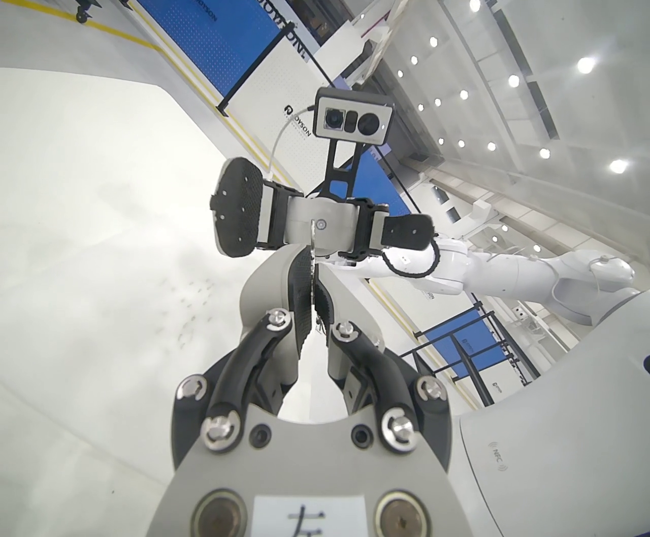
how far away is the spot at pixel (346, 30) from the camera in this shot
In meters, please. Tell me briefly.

Maybe 4.40 m.

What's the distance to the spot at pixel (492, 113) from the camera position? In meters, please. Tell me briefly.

Its depth is about 4.66 m.

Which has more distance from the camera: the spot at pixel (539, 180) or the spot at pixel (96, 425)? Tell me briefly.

The spot at pixel (539, 180) is further.

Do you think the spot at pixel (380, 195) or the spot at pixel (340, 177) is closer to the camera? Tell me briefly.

The spot at pixel (340, 177), it seems.

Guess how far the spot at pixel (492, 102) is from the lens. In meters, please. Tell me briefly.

Estimated at 4.53 m.

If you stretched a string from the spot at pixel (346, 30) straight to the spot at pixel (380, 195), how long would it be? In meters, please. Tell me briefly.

Approximately 3.89 m.

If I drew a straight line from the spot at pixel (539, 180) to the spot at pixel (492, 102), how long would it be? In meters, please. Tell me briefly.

I get 1.83 m.

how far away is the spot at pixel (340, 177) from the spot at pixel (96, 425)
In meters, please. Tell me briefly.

0.30 m

